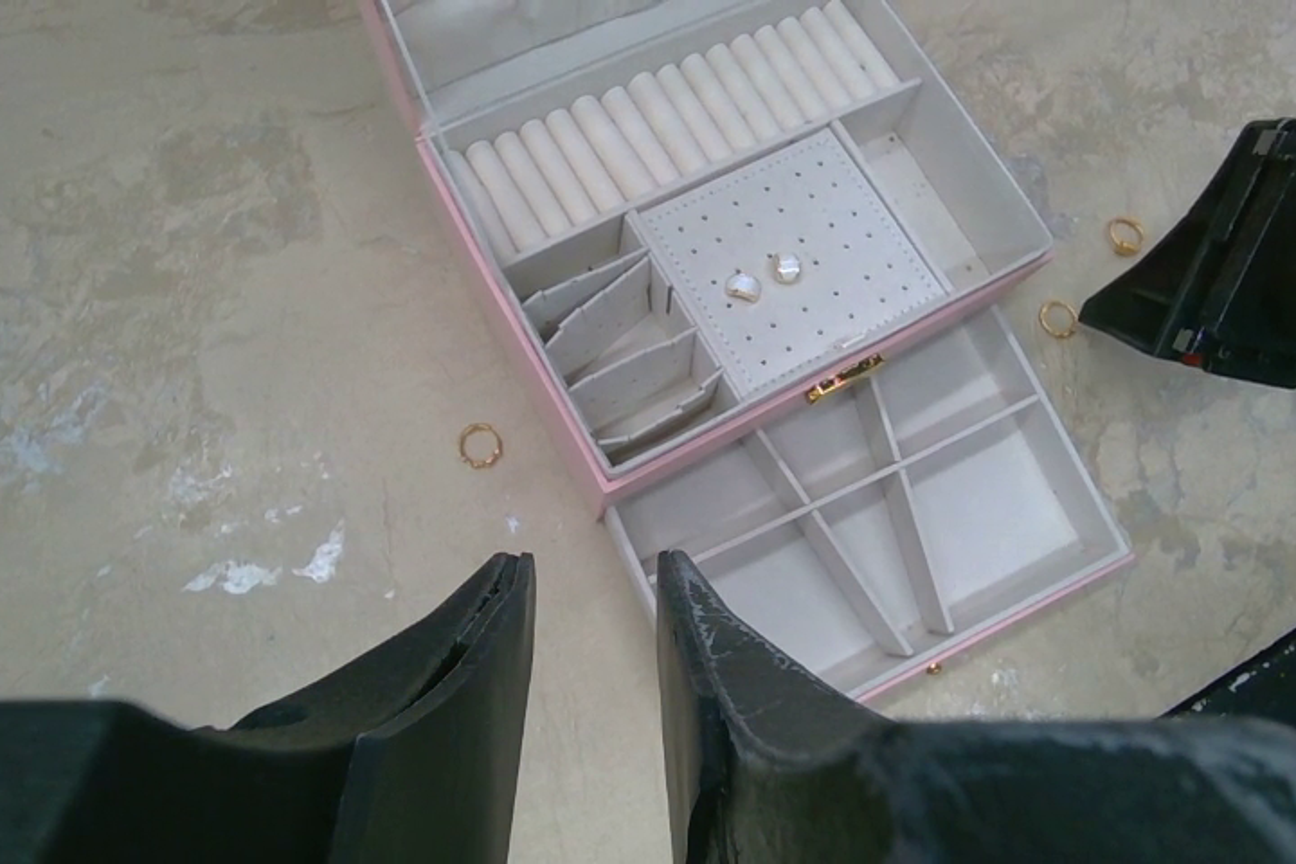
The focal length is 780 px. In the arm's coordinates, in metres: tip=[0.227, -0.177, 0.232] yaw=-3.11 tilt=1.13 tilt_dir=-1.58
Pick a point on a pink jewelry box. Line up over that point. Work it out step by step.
Pink jewelry box: pixel (668, 143)
Going straight down, the gripper lands at: (576, 631)
Offset right in the image ≈ 0.036 m
Offset up in the image ≈ 0.210 m
Image right, in the arm's axes = (cos(yaw), sin(yaw)) = (cos(-3.11), sin(-3.11)) = (-1.000, -0.032)
Image up, in the arm's axes = (-sin(yaw), cos(yaw)) = (0.032, -1.000)
Move = offset right · image right + offset up · image up = 0.036 · (-1.000, -0.032) + 0.210 · (0.032, -1.000) = (-0.029, -0.211) m
Target = tip + move = (0.227, -0.177) + (-0.029, -0.211) = (0.198, -0.388) m
Length of the move = √((-0.029)² + (-0.211)²) = 0.213 m
Already lined up (within 0.02 m)? 0.213 ≥ 0.02, so no
